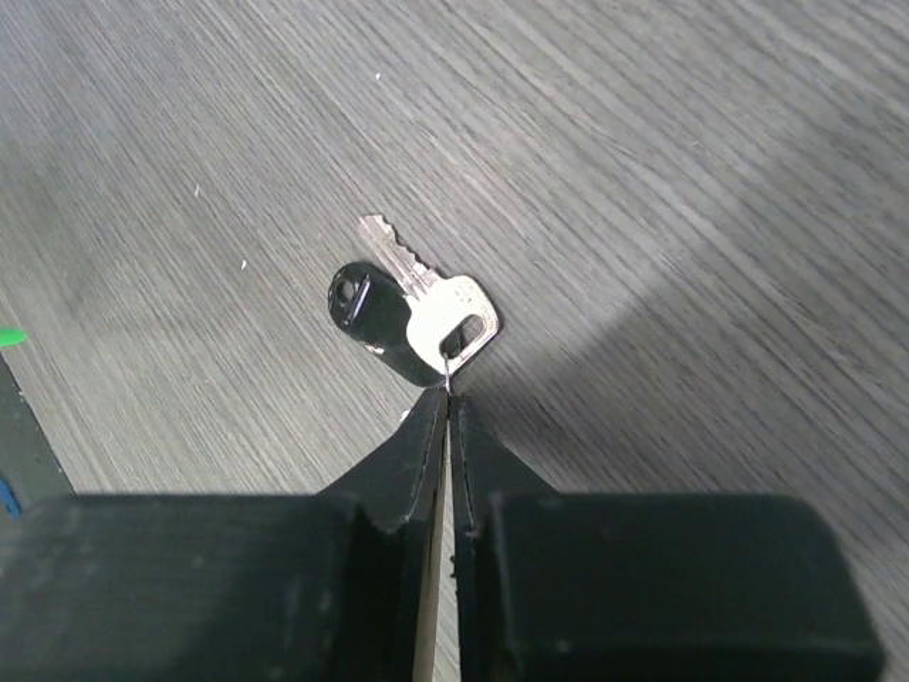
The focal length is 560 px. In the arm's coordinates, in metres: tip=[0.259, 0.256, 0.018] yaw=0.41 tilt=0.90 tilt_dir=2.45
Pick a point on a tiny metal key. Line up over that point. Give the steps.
Tiny metal key: pixel (443, 301)
Where the gripper would land: (446, 407)
Offset right in the picture ≈ -0.003 m
Offset up in the picture ≈ 0.029 m
Picture right, in the arm's axes = (cos(yaw), sin(yaw)) = (cos(0.41), sin(0.41)) = (0.917, 0.399)
Picture up, in the arm's axes = (-sin(yaw), cos(yaw)) = (-0.399, 0.917)
Move = offset right * picture right + offset up * picture up = -0.003 * (0.917, 0.399) + 0.029 * (-0.399, 0.917) = (-0.014, 0.025) m
Target = tip + move = (0.259, 0.256) + (-0.014, 0.025) = (0.245, 0.281) m
Distance to move = sqrt((-0.014)^2 + 0.025^2) = 0.029 m
Lined up before the move (within 0.02 m)? 0.029 >= 0.02, so no
